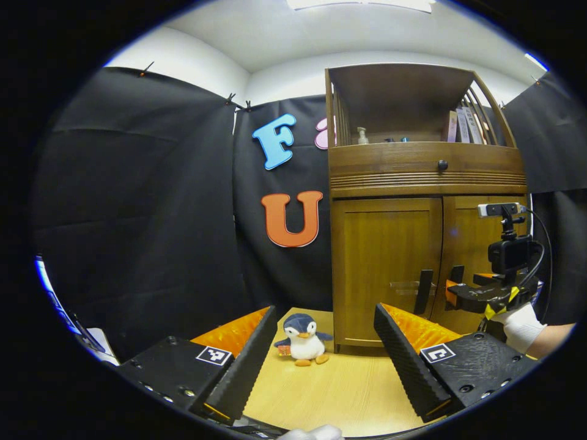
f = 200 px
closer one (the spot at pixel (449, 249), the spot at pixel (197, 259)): the spot at pixel (449, 249)
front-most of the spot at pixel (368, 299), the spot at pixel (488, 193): the spot at pixel (488, 193)
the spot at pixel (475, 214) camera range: 12.5 in
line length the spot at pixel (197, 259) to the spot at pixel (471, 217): 38.4 in
